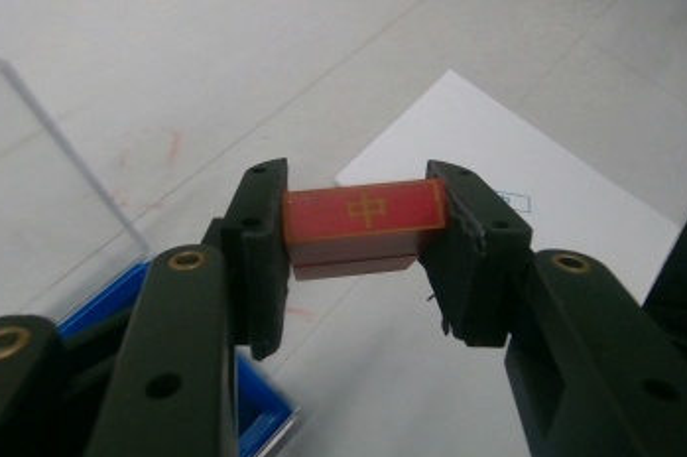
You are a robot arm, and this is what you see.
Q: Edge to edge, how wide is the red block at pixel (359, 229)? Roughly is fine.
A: 3cm
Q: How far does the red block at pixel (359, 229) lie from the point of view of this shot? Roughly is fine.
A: 9cm
